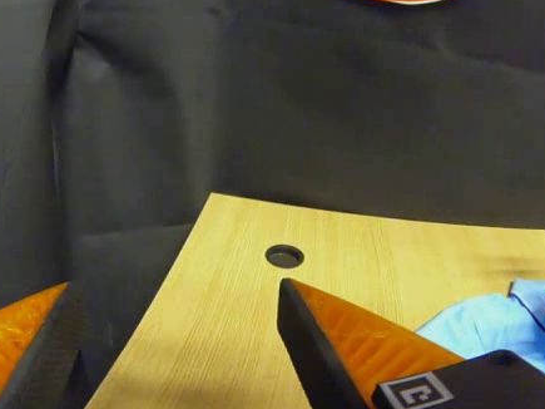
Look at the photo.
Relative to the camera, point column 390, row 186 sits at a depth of 0.626 meters.
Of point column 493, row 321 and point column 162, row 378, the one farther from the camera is point column 493, row 321.
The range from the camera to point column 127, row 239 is 0.639 meters.
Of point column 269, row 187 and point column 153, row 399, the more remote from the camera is point column 269, row 187.
